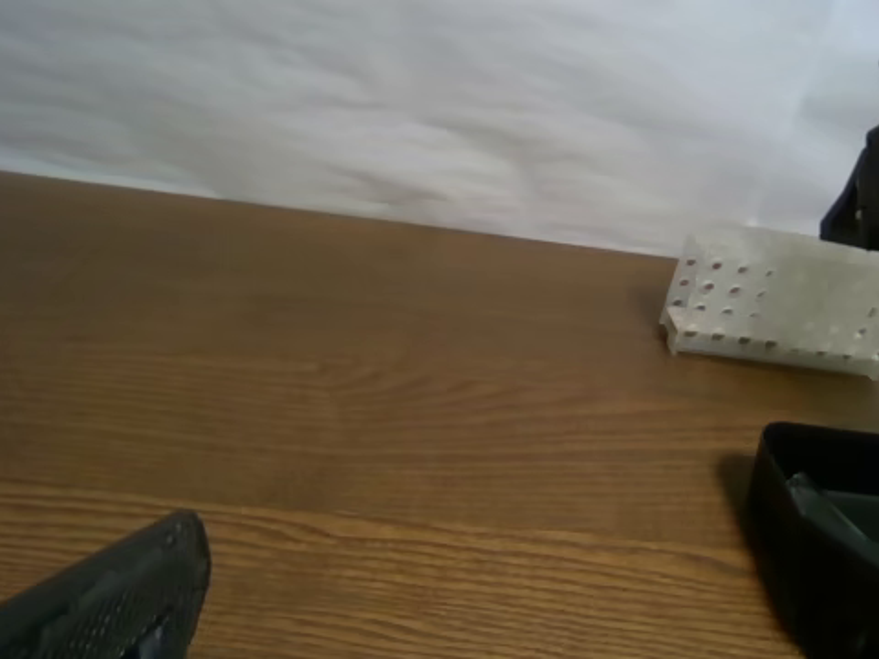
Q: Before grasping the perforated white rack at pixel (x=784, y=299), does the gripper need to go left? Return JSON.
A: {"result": false}
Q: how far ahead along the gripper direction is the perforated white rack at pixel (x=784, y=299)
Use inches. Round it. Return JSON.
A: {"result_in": 15}
